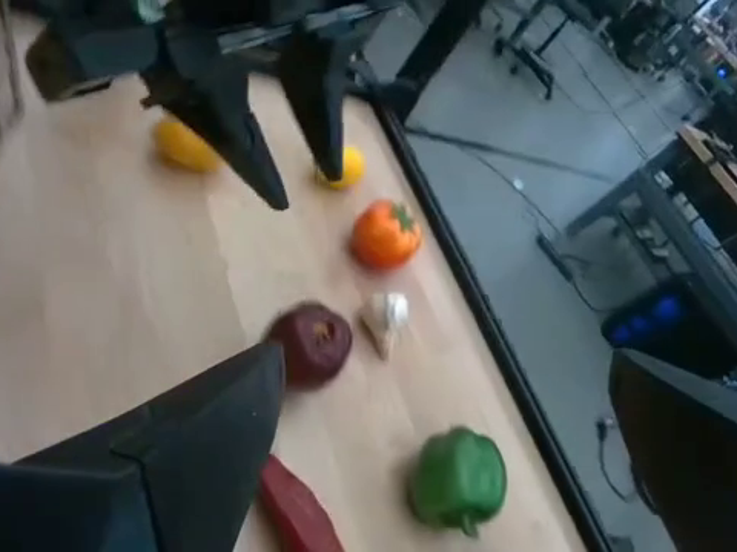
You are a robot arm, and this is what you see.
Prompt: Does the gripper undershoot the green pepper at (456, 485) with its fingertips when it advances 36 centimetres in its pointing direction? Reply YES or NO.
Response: NO

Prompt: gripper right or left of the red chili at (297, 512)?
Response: Right

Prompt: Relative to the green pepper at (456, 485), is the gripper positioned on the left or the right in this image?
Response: Left

